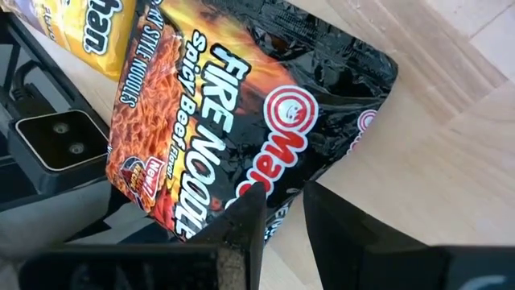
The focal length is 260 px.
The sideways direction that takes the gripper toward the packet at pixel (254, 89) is left.
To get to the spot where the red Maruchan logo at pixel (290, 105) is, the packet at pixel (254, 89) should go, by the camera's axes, 15 millimetres to the right, 8 millimetres down and 4 millimetres back.
